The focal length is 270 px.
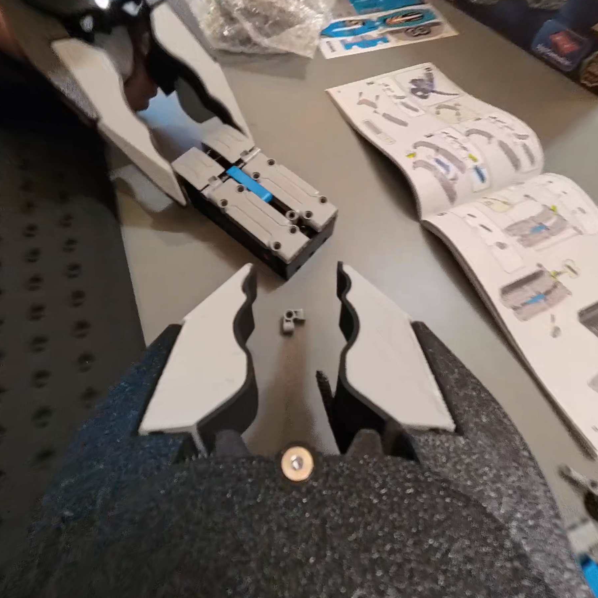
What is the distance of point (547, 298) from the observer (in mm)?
188

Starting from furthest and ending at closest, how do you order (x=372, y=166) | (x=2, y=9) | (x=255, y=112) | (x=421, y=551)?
(x=255, y=112) → (x=372, y=166) → (x=2, y=9) → (x=421, y=551)

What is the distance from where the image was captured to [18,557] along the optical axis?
0.127m

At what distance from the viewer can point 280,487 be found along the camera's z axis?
0.049 meters

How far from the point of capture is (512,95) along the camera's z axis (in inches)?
10.87

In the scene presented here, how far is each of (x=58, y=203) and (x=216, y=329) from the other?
0.201 metres

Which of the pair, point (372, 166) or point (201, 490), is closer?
point (201, 490)

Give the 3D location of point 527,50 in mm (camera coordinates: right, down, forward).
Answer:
(264, -289, 301)

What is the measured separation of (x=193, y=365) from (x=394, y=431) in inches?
2.20

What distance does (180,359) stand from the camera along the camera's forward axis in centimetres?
7.9

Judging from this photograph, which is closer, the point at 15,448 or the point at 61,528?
the point at 61,528

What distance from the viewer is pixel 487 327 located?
0.621ft

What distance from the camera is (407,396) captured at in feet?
0.225

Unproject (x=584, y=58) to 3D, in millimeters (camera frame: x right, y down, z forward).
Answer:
(295, -249, 268)

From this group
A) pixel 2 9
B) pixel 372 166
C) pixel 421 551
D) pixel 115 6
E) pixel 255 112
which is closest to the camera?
pixel 421 551

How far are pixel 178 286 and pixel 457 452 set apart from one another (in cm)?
19.0

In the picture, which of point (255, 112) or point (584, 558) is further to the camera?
point (255, 112)

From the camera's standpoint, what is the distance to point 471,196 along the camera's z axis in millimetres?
222

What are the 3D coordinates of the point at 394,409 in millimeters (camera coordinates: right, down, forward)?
(23, 27, 66)

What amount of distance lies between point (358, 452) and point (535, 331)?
0.638ft

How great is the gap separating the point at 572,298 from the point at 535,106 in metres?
0.221

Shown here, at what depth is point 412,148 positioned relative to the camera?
225 millimetres

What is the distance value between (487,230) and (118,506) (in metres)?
0.247
